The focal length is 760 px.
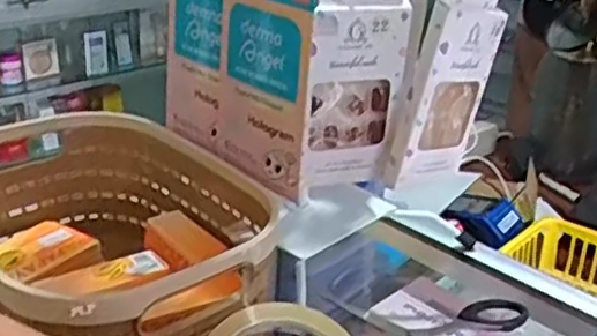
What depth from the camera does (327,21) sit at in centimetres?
43.7

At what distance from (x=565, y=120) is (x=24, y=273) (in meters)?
1.000

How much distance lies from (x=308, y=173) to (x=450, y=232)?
0.514ft

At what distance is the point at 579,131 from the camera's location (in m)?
1.261

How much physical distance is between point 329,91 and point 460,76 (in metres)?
0.082

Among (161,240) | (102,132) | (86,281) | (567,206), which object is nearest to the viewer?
(86,281)

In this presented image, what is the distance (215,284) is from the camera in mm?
445

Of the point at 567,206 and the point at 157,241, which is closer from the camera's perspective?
the point at 157,241

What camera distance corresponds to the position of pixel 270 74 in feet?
1.477

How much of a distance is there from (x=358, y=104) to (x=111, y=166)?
0.632ft

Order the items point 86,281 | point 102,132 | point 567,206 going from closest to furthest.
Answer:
point 86,281, point 102,132, point 567,206

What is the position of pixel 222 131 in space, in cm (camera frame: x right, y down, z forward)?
(-5.0, -2.4, 49.9)

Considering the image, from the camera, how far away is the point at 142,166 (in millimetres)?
538

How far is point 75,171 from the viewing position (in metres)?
0.554

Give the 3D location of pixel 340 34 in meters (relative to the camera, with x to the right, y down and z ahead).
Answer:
(0.024, -0.078, 0.443)

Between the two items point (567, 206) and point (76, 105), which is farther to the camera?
point (76, 105)

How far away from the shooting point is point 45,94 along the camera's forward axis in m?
1.993

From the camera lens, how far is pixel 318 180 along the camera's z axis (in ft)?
1.590

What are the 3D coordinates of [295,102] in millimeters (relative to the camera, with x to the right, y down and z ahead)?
(-2, -38, 441)

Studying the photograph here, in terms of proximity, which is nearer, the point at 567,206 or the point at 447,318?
the point at 447,318

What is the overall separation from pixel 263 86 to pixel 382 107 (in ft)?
0.252

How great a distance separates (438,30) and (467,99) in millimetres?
72

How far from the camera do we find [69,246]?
51.7 cm
